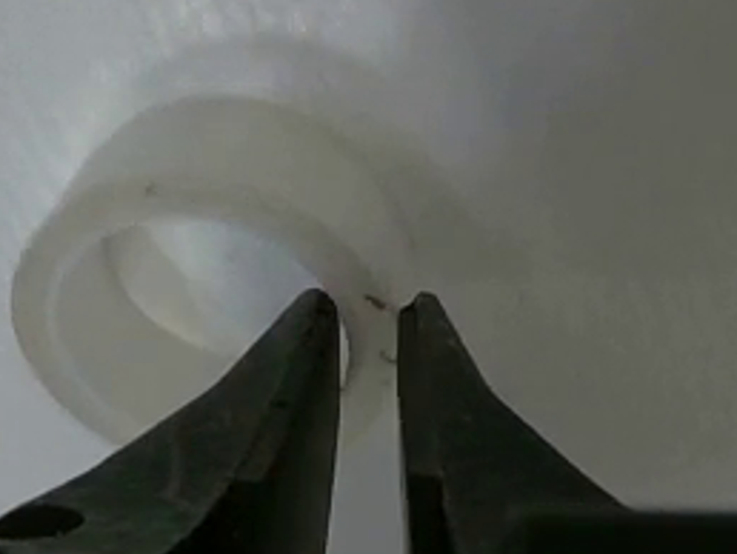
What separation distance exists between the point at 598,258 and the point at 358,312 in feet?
0.11

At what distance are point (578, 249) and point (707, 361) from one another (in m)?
0.03

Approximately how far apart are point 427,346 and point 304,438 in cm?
1.6

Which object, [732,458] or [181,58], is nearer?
[181,58]

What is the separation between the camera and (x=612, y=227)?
15.0 centimetres

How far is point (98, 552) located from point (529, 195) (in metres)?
0.09

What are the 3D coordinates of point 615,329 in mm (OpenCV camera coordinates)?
(35, 7, 160)

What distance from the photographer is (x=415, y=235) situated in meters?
0.15

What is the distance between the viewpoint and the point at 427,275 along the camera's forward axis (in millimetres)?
159

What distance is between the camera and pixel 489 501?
0.08m

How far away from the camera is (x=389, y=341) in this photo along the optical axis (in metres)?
0.16

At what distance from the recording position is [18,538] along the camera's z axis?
2.89 inches

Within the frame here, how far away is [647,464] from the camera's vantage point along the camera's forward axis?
17.4 centimetres

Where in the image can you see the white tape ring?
[158,252]

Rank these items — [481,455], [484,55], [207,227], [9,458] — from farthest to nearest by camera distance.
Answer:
[9,458]
[207,227]
[484,55]
[481,455]

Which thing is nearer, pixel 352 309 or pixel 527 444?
pixel 527 444

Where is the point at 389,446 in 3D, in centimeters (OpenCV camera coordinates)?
(0.4, 2.6, 17.8)

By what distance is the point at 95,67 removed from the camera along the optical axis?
0.482ft
